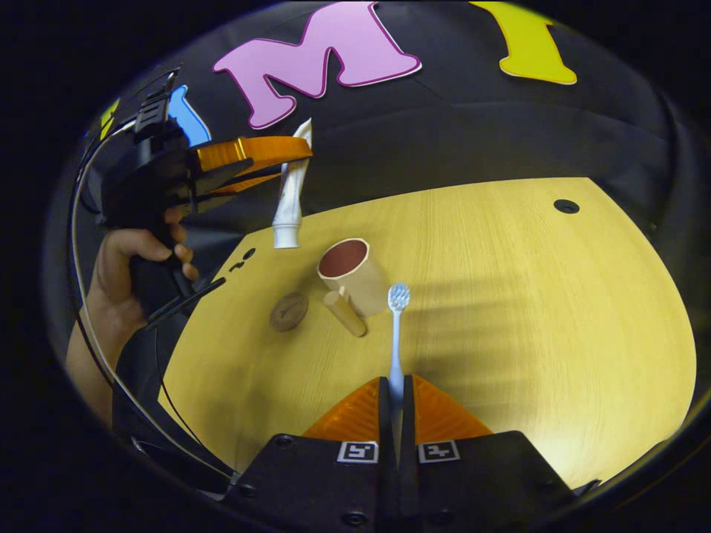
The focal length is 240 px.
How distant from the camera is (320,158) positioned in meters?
0.487

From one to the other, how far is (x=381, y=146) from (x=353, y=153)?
0.213 ft

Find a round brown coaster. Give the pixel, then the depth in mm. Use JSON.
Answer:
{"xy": [287, 311], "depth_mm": 439}

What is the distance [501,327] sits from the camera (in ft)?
0.786

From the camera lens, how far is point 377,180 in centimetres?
53.0

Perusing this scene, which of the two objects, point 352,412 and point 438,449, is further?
point 352,412

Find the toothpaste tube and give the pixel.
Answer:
[290, 200]

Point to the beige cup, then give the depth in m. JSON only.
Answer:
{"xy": [351, 274], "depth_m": 0.291}

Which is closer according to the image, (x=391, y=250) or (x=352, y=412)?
(x=352, y=412)

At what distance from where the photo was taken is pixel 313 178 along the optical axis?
21.67 inches

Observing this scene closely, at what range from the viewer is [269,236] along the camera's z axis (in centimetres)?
74.4

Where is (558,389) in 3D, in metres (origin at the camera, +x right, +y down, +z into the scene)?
(0.210, 0.150, 0.149)

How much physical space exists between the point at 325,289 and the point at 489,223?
0.334 meters

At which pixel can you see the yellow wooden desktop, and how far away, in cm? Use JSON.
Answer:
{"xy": [525, 296], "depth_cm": 25.0}

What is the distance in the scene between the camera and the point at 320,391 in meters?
0.286

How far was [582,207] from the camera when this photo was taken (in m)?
0.291

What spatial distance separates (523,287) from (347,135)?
0.450m

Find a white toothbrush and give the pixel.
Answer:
(397, 333)

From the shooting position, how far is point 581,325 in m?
0.180

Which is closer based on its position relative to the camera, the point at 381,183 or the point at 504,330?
the point at 504,330

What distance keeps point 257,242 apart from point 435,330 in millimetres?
671

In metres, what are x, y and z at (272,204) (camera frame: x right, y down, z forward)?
(-0.259, -0.213, 0.677)
